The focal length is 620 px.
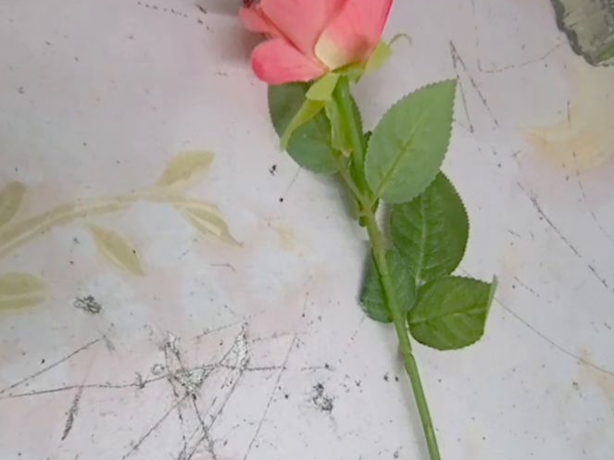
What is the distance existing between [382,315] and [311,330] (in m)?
0.039

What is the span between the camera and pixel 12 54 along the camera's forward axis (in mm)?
238

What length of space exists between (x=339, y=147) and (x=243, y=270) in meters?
0.072

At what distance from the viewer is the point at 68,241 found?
0.232 meters

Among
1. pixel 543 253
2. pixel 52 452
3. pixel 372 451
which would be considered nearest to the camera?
pixel 52 452

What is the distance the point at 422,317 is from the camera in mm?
299

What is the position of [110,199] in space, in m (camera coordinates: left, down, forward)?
(0.079, -0.010, 0.245)

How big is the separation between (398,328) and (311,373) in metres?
0.049

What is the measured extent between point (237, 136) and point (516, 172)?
18.6 cm

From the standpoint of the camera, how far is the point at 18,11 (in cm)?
24.4

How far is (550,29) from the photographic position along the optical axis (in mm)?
440

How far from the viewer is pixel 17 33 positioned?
241 mm

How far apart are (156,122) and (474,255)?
187 millimetres

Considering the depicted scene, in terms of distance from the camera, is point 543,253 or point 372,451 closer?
point 372,451

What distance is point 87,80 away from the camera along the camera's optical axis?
252mm

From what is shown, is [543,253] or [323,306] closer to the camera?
[323,306]

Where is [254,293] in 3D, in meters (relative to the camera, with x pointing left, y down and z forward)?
(0.024, 0.028, 0.271)

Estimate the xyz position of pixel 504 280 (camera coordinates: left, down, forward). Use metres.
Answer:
(-0.109, 0.029, 0.361)

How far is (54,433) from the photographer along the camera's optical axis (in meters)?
0.212

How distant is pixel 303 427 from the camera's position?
0.268m

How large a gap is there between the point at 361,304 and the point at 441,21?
6.71 inches

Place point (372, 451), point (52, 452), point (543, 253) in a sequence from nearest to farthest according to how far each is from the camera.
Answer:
point (52, 452) < point (372, 451) < point (543, 253)
